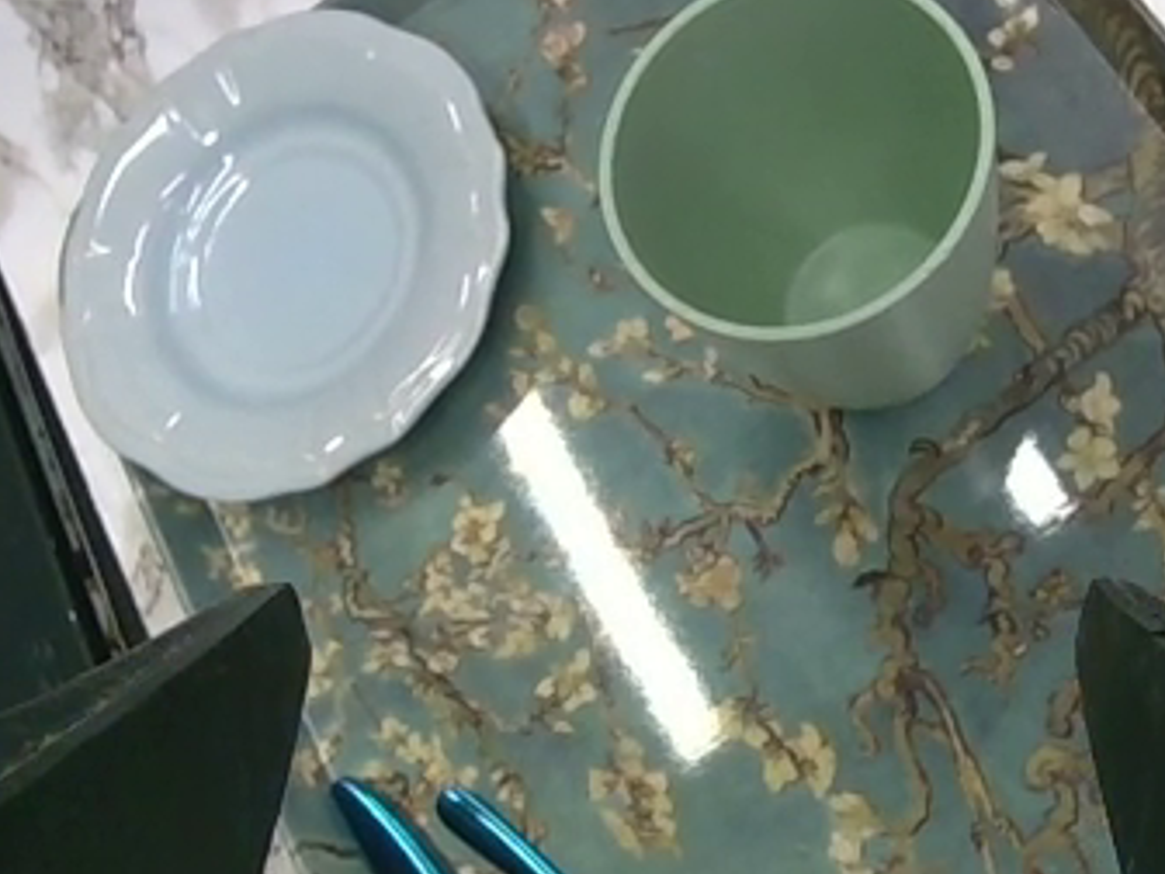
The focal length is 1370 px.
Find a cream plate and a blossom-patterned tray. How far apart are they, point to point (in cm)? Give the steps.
Cream plate: at (289, 237), depth ~ 40.7 cm
Blossom-patterned tray: at (743, 639), depth ~ 35.3 cm
Difference in the image plane ~ 17.6 cm
Depth difference = 40.7 - 35.3 = 5.4 cm
Distance = sqrt(difference in the image plane**2 + depth difference**2) = sqrt(17.6**2 + 5.4**2) = 18.4 cm
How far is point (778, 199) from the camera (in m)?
0.333
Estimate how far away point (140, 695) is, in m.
0.110
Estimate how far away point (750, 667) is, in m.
0.350
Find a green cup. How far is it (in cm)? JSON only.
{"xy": [795, 143], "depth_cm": 31.8}
